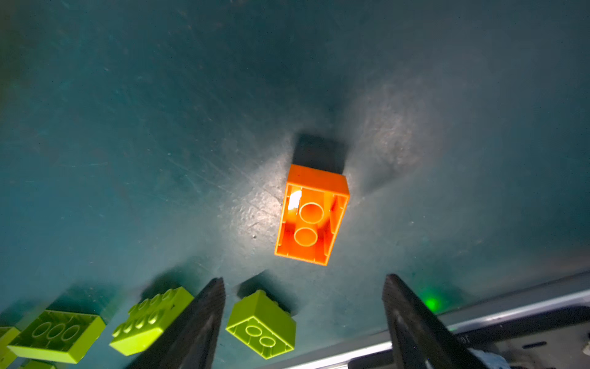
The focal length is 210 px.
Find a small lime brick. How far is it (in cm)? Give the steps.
Pixel: (263, 326)
Opposite edges: (235, 303), (294, 347)
Apparent size = sqrt((294 - 235)^2 + (347 - 303)^2) = 74 px
Real size ≈ 5.6 cm
Depth = focal length * real size / apparent size = 210 * 5.6 / 74 = 15.9 cm
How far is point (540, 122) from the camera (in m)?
0.101
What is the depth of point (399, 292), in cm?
8.0
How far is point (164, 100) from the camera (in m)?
0.112
